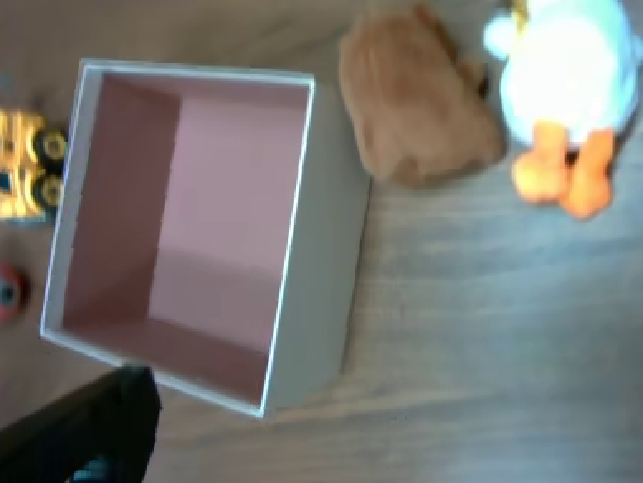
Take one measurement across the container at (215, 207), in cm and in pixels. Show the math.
True size ≈ 21.3 cm
Opposite edges: (60, 211), (356, 257)
Size in the image = √((356 - 60)² + (257 - 211)²) = 300 px
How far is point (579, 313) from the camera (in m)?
0.326
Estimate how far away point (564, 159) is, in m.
0.297
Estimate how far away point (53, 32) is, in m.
0.525
